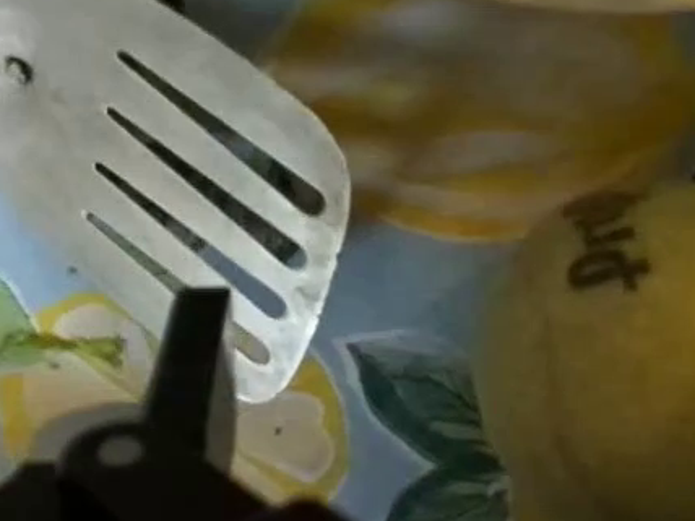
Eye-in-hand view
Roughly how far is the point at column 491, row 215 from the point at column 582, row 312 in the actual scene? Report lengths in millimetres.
41 millimetres
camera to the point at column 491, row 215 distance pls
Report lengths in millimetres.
247 millimetres
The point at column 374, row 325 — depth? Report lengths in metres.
0.261 metres
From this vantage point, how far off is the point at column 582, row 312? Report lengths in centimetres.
21.2 centimetres
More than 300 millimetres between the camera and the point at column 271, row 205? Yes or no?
no
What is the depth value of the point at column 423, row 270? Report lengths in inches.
10.0 inches
